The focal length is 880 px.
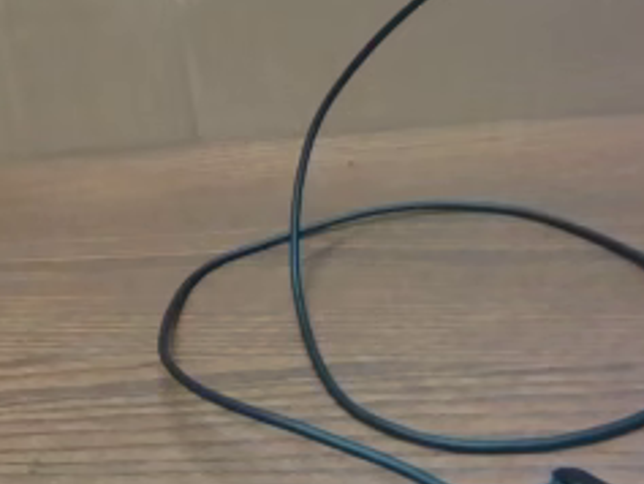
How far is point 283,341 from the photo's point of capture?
433mm

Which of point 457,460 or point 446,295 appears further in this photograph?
point 446,295

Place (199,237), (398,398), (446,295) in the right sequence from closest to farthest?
(398,398) → (446,295) → (199,237)

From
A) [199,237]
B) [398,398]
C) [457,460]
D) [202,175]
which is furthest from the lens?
[202,175]

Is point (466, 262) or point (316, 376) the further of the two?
point (466, 262)

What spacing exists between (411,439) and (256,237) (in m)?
0.185

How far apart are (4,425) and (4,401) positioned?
0.017 metres

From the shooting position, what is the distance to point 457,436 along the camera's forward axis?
37.3 cm

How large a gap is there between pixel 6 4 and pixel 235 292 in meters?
0.307

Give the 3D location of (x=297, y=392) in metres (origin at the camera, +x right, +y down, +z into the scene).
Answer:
(-0.012, 0.066, 0.400)

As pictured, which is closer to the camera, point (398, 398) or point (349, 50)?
point (398, 398)

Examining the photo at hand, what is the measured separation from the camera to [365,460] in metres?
0.363

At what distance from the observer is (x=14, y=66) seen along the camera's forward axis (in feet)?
2.088

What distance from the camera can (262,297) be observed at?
18.39 inches

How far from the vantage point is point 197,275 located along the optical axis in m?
0.488

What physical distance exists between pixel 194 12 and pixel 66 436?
0.337 metres

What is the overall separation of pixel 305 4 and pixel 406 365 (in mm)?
291

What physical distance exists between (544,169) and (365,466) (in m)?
0.266

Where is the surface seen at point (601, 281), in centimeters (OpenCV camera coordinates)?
(12.6, 1.7, 45.7)

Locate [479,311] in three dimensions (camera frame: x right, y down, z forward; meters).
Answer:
(0.070, 0.032, 0.444)

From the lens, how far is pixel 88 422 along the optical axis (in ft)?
1.276

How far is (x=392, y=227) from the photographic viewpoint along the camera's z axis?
518mm

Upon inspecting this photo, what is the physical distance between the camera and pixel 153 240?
0.529 metres
